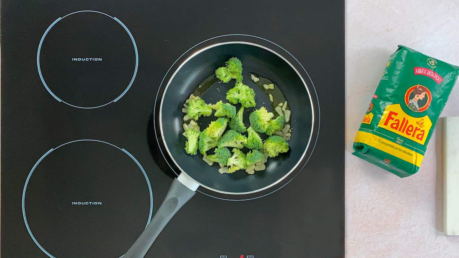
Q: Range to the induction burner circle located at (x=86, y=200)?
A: Approx. 67.8 cm
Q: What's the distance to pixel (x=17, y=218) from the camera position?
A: Approx. 67.6 cm
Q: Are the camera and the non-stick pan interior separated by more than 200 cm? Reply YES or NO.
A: NO
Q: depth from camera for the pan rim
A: Approx. 66.9 cm
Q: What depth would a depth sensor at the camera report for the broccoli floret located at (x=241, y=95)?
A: Approx. 67.7 cm
